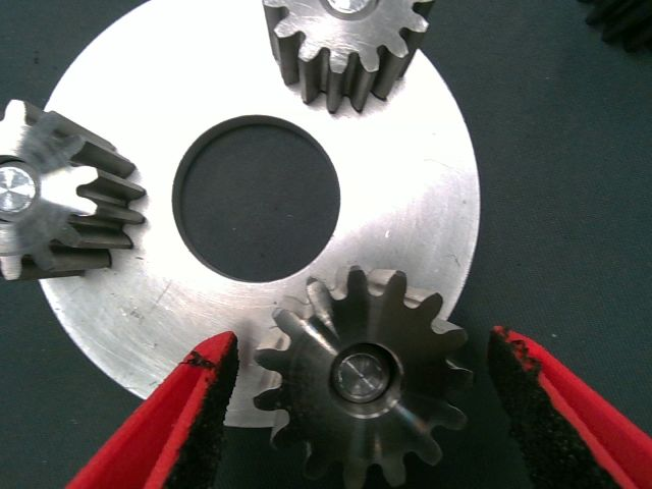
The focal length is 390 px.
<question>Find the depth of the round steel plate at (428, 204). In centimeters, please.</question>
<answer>~12.2 cm.</answer>
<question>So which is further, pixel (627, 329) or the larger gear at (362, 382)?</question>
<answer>Pixel (627, 329).</answer>
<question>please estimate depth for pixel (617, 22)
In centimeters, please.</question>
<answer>~13.1 cm.</answer>
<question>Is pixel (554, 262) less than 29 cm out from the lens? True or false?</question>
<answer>True.</answer>
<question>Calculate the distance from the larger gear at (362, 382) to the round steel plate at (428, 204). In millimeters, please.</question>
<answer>~60 mm.</answer>
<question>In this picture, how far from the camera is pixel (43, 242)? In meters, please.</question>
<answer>~0.090 m.</answer>
